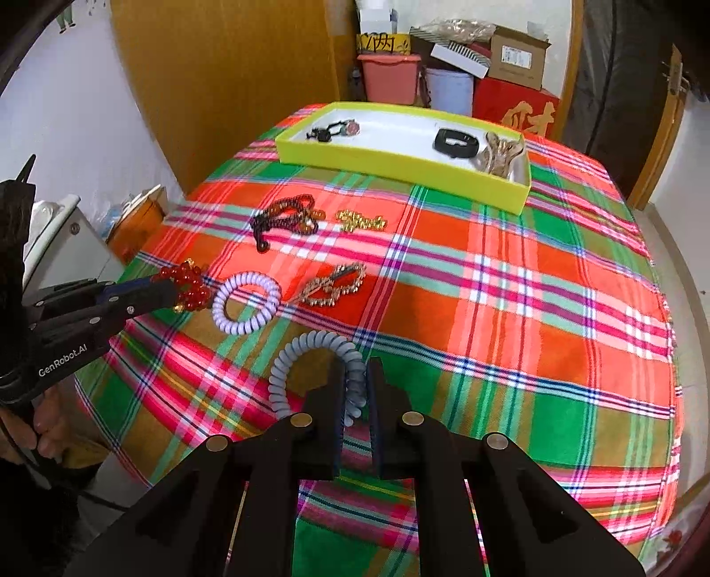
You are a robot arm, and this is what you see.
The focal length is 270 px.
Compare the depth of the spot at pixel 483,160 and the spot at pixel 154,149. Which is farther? the spot at pixel 154,149
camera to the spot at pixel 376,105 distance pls 12.7 inches
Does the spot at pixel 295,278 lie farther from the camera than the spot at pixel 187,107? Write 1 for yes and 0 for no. 0
